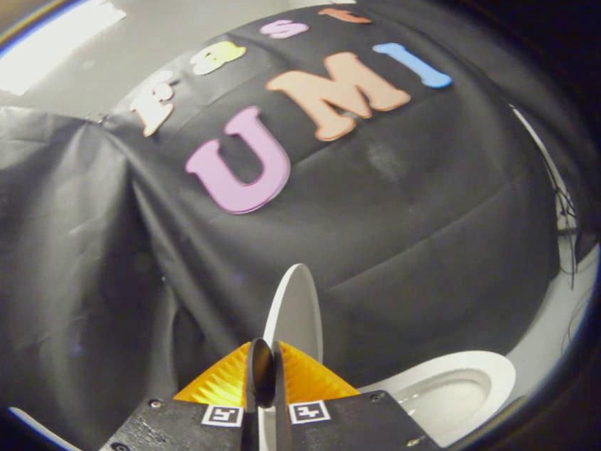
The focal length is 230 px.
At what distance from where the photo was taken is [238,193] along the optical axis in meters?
0.723

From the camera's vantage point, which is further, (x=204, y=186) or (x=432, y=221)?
(x=204, y=186)

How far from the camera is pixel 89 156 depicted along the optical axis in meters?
0.596

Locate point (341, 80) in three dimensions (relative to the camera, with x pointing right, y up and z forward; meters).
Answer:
(0.164, 0.573, 0.617)

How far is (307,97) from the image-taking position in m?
0.646

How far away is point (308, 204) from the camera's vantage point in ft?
2.247

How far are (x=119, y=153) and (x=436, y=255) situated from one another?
1.332m

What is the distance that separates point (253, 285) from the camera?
2.358 ft

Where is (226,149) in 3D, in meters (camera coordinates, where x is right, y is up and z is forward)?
(-0.244, 0.305, 0.718)

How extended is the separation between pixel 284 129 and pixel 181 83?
0.626 metres

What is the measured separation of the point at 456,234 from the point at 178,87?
1.287 m

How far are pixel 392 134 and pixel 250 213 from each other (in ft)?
1.789

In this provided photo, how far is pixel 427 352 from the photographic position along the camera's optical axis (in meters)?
0.605

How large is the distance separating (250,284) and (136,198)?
573 mm

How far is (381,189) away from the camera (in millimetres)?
641

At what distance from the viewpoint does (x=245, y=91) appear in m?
0.683

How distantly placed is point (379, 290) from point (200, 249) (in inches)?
24.00

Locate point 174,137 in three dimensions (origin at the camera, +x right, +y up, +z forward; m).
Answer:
(-0.493, 0.425, 0.759)

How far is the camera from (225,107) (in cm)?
70.3
